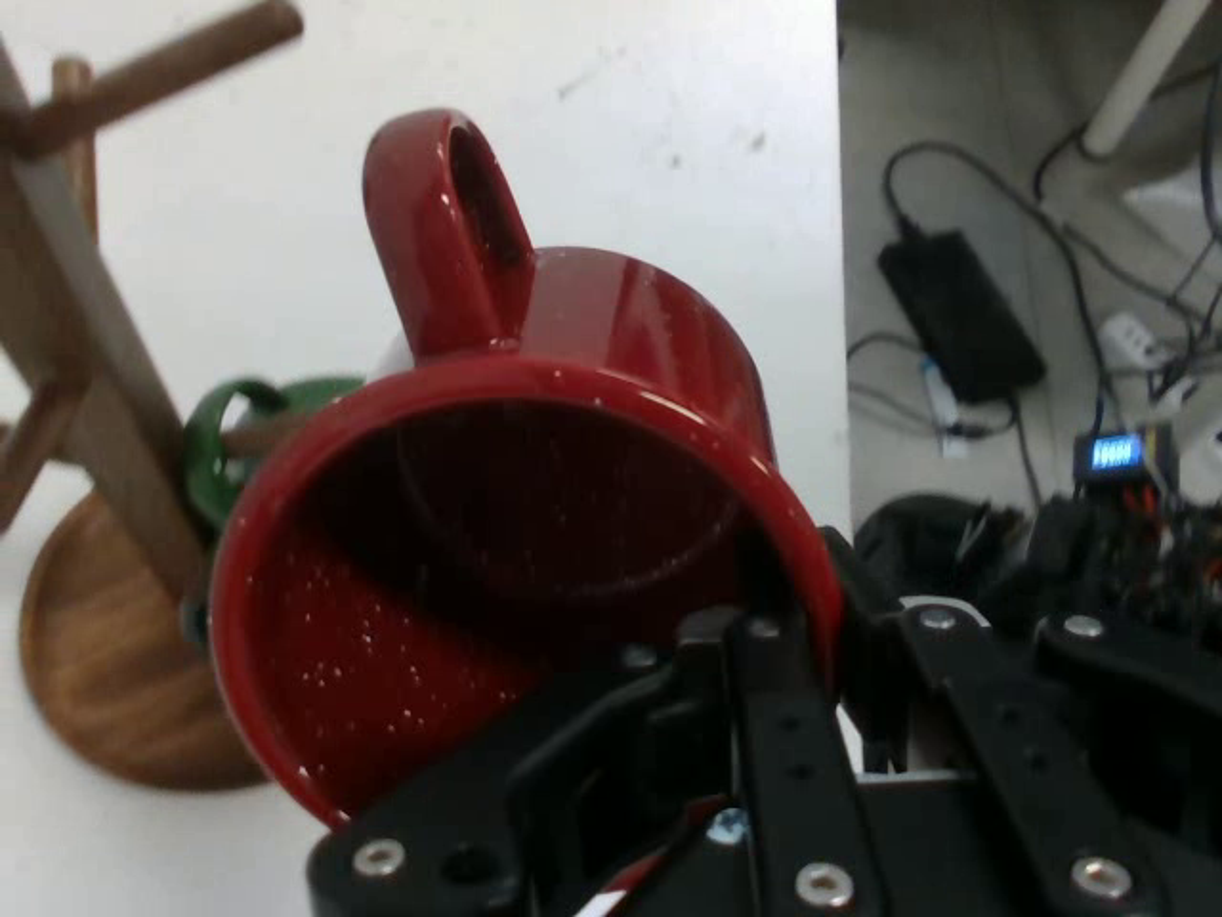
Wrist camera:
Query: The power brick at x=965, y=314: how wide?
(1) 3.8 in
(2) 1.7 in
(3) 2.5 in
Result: (1)
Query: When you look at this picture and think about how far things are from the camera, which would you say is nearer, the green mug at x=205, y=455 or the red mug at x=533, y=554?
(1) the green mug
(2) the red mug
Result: (2)
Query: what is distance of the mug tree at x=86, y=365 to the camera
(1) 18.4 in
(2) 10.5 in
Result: (2)
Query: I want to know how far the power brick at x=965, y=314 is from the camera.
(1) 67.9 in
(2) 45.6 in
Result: (2)
